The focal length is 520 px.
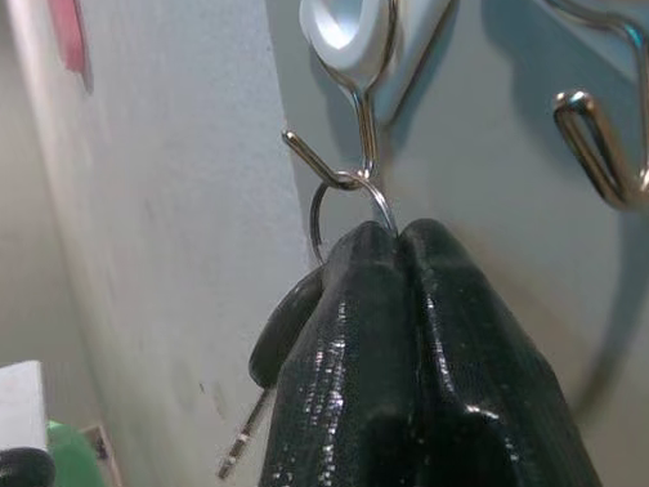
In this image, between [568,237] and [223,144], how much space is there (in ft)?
0.542

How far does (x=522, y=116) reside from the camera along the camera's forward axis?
0.262 ft

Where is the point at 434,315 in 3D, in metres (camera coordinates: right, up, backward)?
(0.015, -0.010, -0.072)

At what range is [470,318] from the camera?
0.071 meters

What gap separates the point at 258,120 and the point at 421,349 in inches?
4.99

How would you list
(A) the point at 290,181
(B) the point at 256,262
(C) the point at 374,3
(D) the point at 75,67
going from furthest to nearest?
(D) the point at 75,67, (B) the point at 256,262, (A) the point at 290,181, (C) the point at 374,3

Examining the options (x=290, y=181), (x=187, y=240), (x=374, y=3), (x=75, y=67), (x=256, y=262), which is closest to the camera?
(x=374, y=3)

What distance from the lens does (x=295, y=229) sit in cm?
17.3

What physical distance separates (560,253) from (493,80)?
30 millimetres

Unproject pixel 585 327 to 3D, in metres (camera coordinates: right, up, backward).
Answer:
(0.040, -0.013, -0.078)

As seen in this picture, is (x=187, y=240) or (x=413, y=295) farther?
(x=187, y=240)

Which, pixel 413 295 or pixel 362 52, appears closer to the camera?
pixel 413 295

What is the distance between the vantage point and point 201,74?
21.9cm

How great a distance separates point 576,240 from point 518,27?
34 millimetres

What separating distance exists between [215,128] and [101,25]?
243 millimetres

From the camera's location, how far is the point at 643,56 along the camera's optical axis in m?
0.058

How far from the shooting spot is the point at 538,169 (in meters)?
0.079

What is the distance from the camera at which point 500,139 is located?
0.277 feet

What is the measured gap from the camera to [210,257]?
0.277 meters

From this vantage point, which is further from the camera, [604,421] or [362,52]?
[362,52]

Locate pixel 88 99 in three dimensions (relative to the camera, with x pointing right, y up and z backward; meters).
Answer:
(-0.233, 0.143, -0.524)

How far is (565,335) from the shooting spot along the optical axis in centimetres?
8.1

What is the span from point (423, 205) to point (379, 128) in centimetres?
2.0
